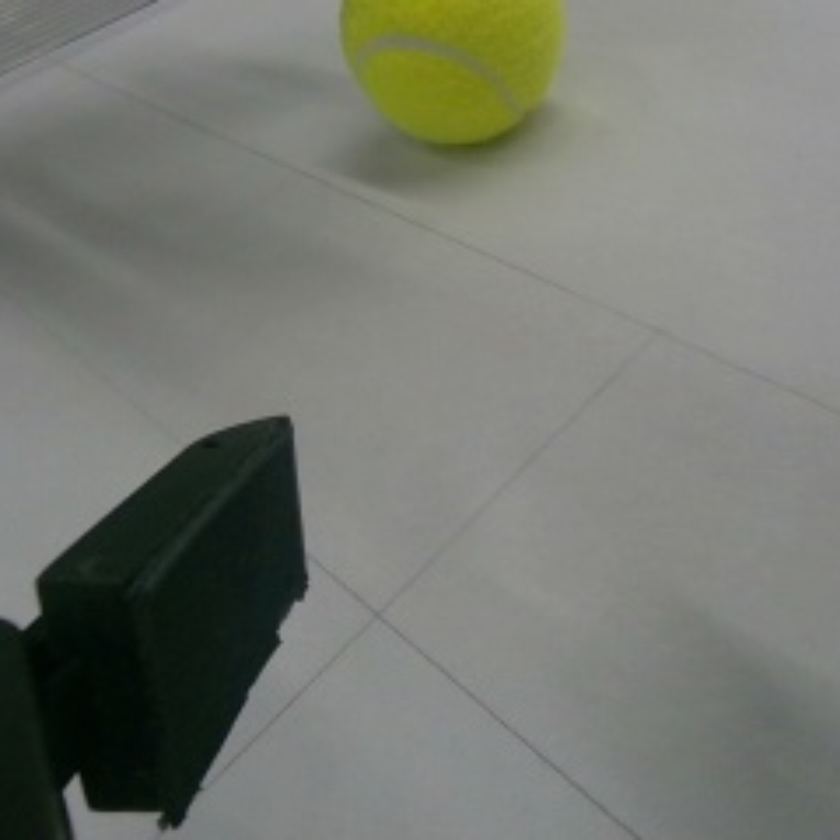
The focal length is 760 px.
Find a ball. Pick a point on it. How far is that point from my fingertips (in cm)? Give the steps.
Where the fingertips would meet: pixel (598, 463), depth: about 11.2 cm
Ball: pixel (453, 64), depth: about 21.0 cm
Ahead = object depth - fingertip depth = 21.0 - 11.2 = 9.8 cm
Right of the fingertips: about -3.2 cm
Down from the fingertips: about -10.5 cm
Distance = sqrt(ahead^2 + right^2 + down^2) = sqrt(9.8^2 + (-3.2)^2 + (-10.5)^2) = 14.7 cm
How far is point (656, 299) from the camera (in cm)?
19.1
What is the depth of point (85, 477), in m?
0.178
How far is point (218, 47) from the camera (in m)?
0.333
